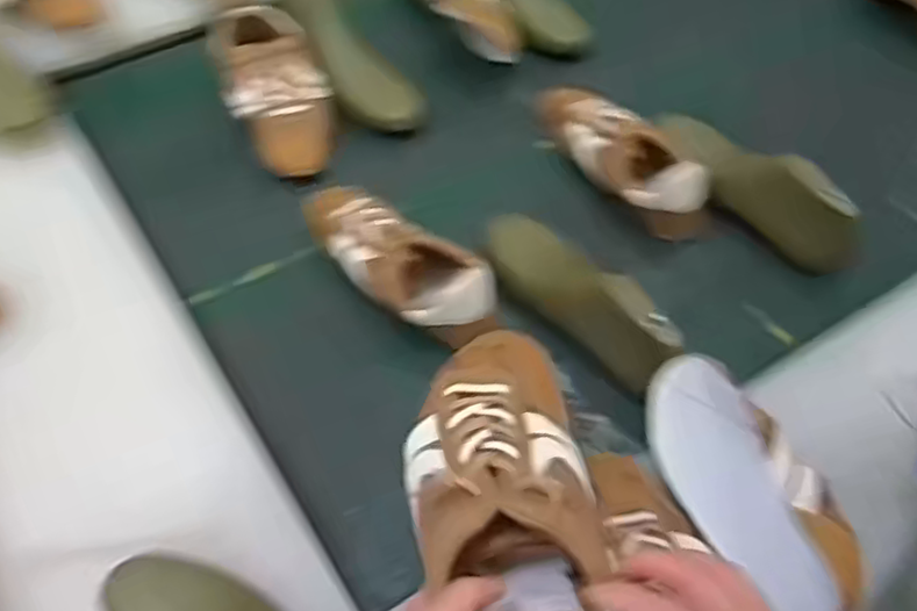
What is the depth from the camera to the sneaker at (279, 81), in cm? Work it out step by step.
Edge pixels: (233, 8), (316, 175)
Real span across the view ≈ 22.7 cm
Apparent span = sqrt((316 - 233)^2 + (175 - 8)^2) = 186 px
Focal length ≈ 800 px
Distance from the camera = focal length * real span / apparent span = 800 * 22.7 / 186 = 97.6 cm
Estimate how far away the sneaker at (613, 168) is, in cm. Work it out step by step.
Edge pixels: (546, 89), (705, 225)
Real span across the view ≈ 24.6 cm
Apparent span = sqrt((705 - 546)^2 + (225 - 89)^2) = 209 px
Distance from the camera = focal length * real span / apparent span = 800 * 24.6 / 209 = 94.2 cm
